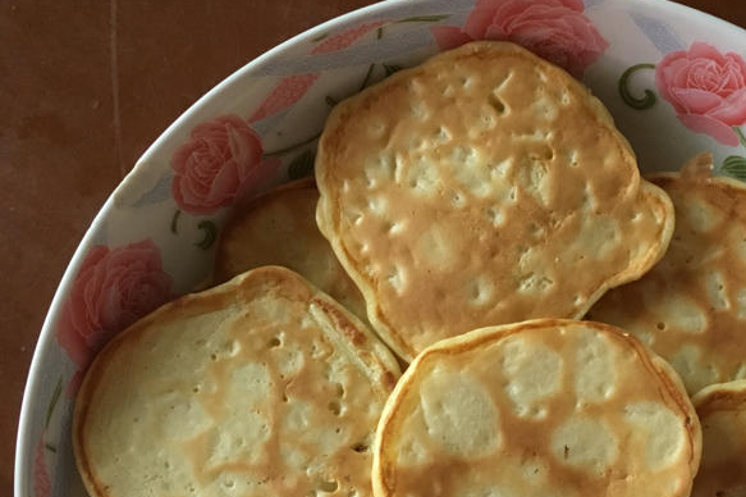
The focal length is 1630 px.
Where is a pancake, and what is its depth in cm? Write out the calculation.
Position in the image: (483, 196)
Edge pixels: (320, 188), (671, 205)
Span in the image = √((671 - 320)² + (205 - 188)²) = 351 px
True span ≈ 8.2 cm
Distance = focal length × true span / span in the image = 1630 × 8.2 / 351 = 38.1 cm
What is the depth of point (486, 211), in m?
0.379
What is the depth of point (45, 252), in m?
0.405
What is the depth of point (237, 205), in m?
0.391
